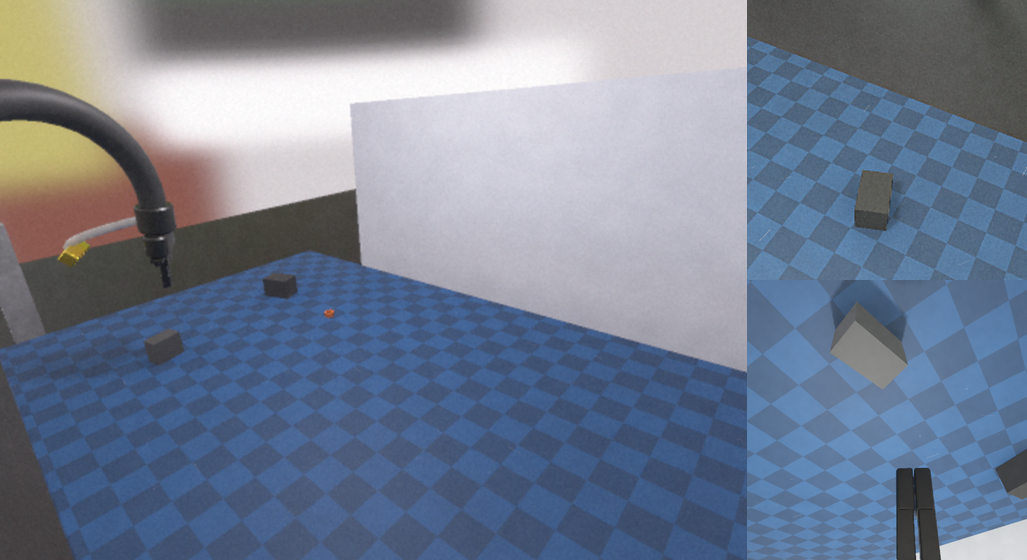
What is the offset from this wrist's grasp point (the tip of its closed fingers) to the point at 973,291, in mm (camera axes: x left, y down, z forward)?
(-58, -142, 58)

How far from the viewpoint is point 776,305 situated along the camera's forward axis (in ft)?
0.630

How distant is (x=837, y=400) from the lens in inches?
10.31

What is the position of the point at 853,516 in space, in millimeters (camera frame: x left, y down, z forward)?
(67, 194, 461)

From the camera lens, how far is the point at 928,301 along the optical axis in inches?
7.71

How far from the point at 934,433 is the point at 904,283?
18.7 cm

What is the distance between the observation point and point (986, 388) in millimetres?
264

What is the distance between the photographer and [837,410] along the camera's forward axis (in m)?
0.272

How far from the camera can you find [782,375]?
236 mm

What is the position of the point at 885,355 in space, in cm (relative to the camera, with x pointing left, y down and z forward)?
(0.2, -5.1, 18.0)

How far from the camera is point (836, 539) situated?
0.533 metres

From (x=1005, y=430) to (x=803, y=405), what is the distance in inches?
10.66

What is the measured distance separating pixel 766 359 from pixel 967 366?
0.204 meters

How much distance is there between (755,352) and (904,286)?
14.8 cm

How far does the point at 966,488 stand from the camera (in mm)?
422

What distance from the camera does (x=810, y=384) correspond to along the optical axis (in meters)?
0.245

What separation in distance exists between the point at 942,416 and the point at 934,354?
0.089m

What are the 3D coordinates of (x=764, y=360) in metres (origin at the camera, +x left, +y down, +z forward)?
(0.118, -0.057, 0.224)

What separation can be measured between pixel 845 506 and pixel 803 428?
21.0 centimetres
